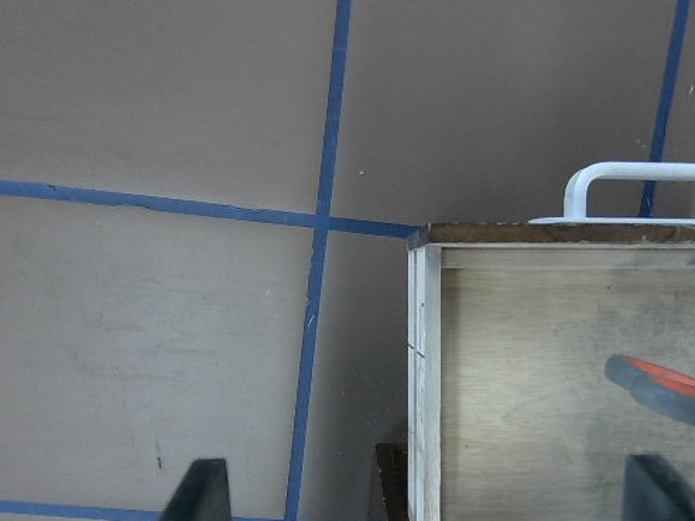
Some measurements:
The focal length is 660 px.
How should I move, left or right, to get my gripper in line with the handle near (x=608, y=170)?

right

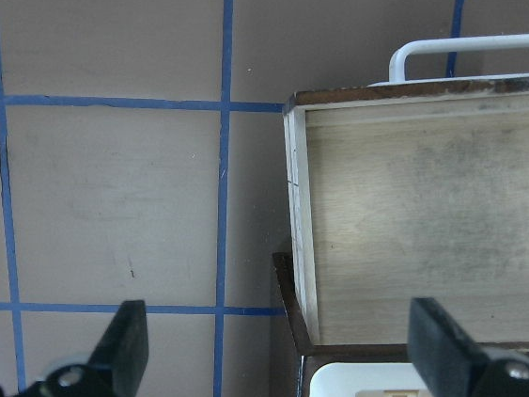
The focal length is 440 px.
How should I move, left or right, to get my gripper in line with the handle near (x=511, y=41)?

right

